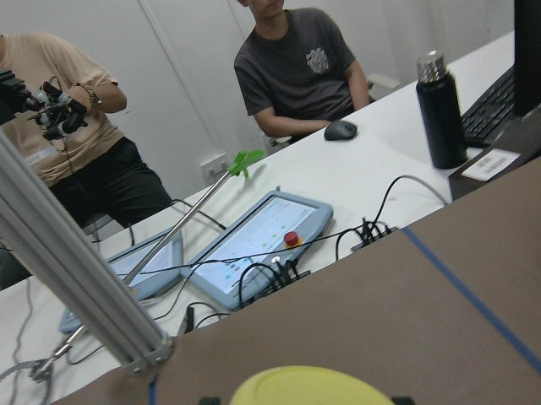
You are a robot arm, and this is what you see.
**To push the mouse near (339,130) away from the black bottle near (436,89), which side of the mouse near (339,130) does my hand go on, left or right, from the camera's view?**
Right

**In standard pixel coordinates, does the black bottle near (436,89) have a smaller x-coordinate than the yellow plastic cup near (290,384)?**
No

